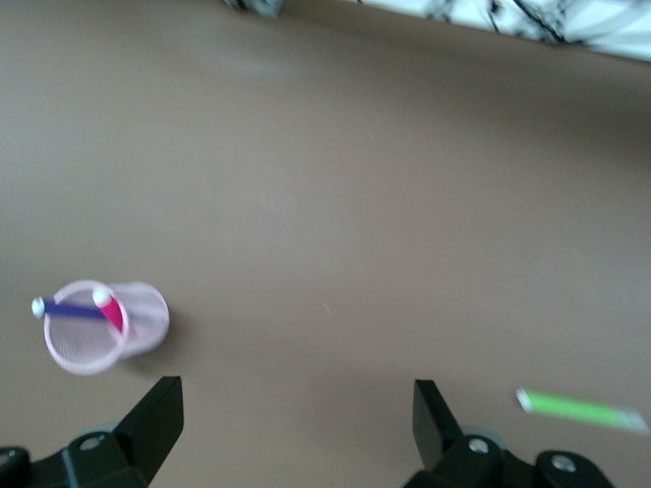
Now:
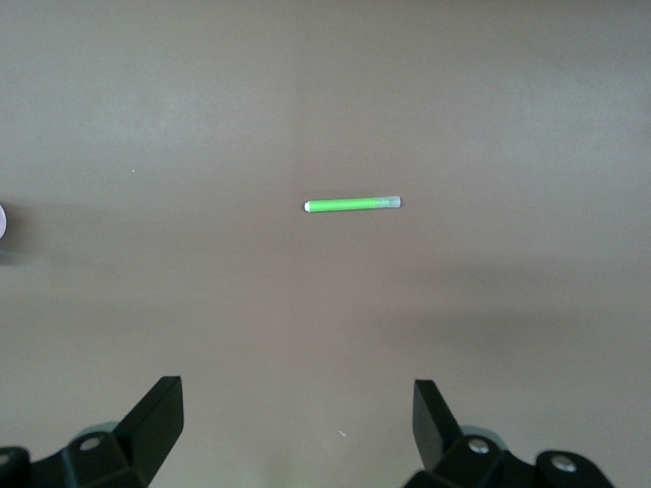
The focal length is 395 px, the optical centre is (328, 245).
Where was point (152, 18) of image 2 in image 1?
[400, 160]
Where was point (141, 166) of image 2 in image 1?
[342, 306]
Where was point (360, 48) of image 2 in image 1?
[623, 239]
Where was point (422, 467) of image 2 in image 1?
on the gripper
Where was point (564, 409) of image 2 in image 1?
out of view
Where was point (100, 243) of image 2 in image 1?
[263, 382]
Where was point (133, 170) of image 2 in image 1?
[331, 308]
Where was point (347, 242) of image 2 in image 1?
hidden
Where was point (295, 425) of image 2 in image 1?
out of view
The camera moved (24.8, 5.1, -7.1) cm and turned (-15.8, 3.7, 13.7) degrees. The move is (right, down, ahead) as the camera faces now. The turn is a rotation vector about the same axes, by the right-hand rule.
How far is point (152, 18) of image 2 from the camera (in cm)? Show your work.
Match in image 1: (400, 160)
Lens distortion: small
Corrected for the turn = (400, 160) rotated by (15.8, -3.7, -13.7) degrees = (342, 24)
Shift in x = 342 - 152 = 190 px
Pixels from centre = 342 - 328 = 14 px
Depth = (focal length · move right - pixels from centre · move ahead) / shift = (395 · 24.8 - 14 · (-7.1)) / 190 = (9796 - (-99.4)) / 190 = 9895.4 / 190 = 52.1 cm
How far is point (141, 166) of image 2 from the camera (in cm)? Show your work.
Match in image 1: (342, 306)
Lens distortion: small
Corrected for the turn = (342, 306) rotated by (15.8, -3.7, -13.7) degrees = (318, 195)
Shift in x = 318 - 141 = 177 px
Pixels from centre = 318 - 328 = -10 px
Depth = (focal length · move right - pixels from centre · move ahead) / shift = (395 · 24.8 - (-10) · (-7.1)) / 177 = (9796 - 71) / 177 = 9725 / 177 = 54.9 cm
